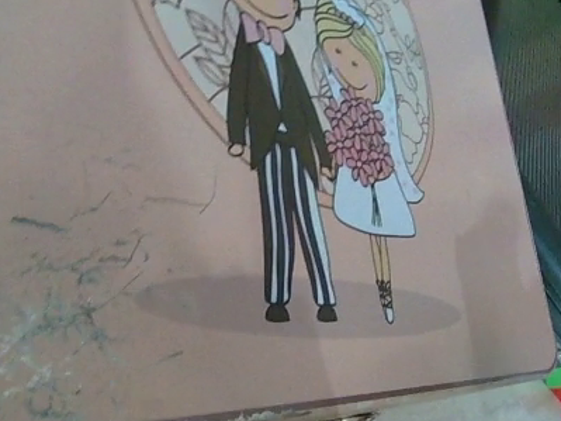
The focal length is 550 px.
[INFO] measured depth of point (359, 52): 16 centimetres
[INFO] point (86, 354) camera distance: 7 centimetres
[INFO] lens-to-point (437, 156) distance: 17 centimetres
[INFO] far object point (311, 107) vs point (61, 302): point (311, 107)
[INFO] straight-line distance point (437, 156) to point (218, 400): 11 centimetres
